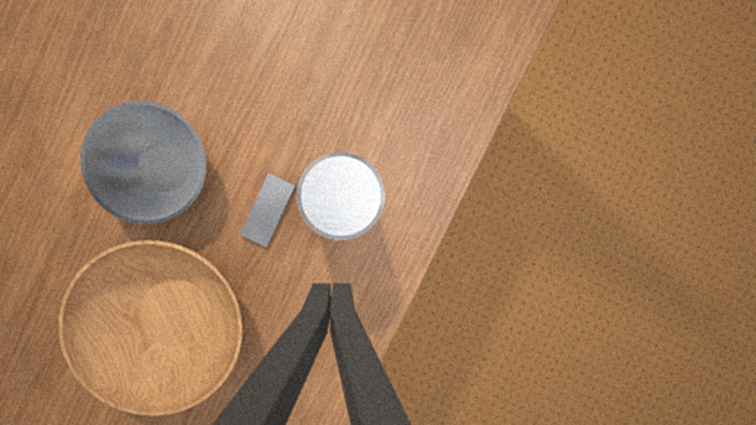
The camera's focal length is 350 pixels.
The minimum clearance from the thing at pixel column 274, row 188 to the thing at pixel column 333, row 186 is 1.8 centimeters.
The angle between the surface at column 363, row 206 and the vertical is 90 deg.
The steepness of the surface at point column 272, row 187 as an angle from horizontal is 0 deg.
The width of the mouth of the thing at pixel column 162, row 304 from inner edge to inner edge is 16.1 centimeters.
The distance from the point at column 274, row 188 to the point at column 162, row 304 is 17.1 centimeters.
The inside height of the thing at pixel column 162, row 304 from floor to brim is 4.7 centimeters.
